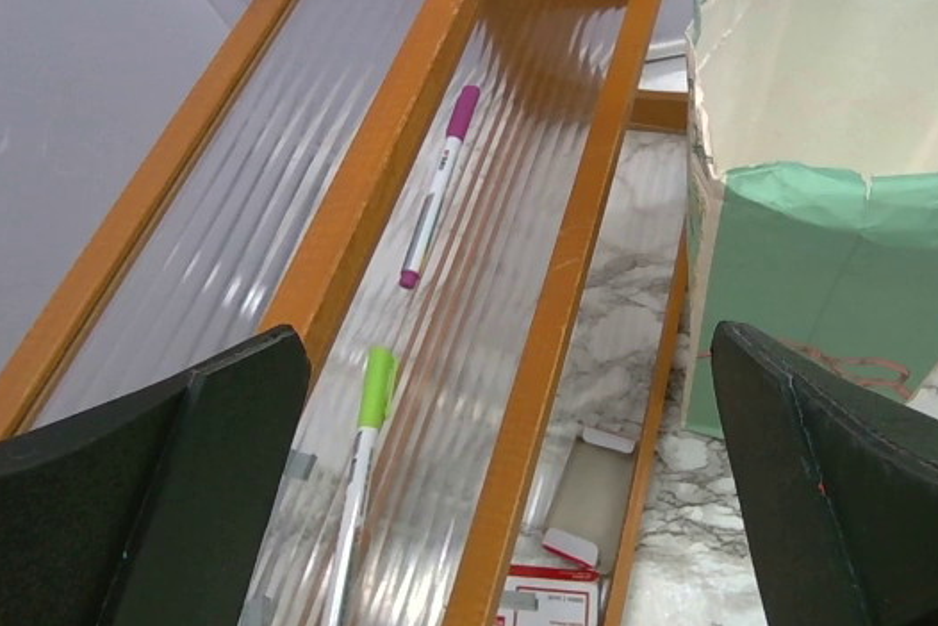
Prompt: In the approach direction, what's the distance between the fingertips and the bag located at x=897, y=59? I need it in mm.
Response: 259

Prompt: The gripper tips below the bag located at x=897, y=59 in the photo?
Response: yes

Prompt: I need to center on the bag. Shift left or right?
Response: right

